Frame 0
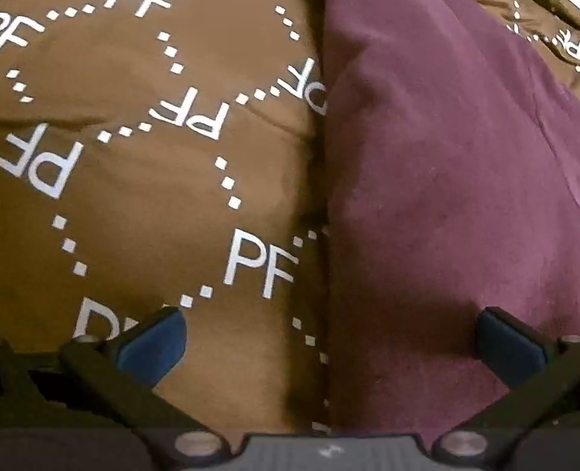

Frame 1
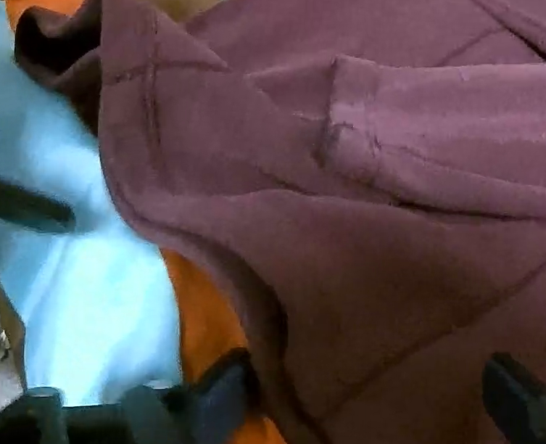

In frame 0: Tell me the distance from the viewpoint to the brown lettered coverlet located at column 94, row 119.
~168 mm
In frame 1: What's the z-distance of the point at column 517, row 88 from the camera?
~209 mm
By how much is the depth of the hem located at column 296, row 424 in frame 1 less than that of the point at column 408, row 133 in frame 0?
32 mm
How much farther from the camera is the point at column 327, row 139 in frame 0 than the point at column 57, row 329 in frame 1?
37 mm
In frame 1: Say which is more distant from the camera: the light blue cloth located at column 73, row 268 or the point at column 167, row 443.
the light blue cloth located at column 73, row 268
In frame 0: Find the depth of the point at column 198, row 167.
~187 mm
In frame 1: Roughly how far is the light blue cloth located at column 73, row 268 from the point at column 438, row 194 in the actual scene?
~126 mm
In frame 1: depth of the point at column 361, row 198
~180 mm
